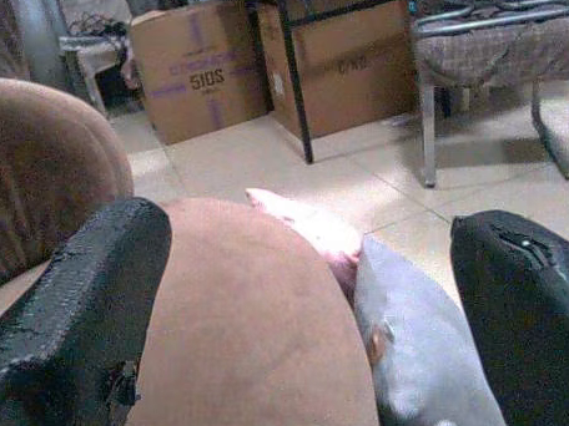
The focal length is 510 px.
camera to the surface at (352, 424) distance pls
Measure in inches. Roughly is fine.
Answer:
~17 in
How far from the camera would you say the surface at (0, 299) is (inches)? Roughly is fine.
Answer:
~26 in
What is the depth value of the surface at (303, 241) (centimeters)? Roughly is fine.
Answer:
~69 cm
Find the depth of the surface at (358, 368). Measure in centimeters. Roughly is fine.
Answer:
~48 cm
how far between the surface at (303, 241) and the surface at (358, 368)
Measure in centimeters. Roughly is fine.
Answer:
~23 cm
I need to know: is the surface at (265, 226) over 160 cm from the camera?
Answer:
nope
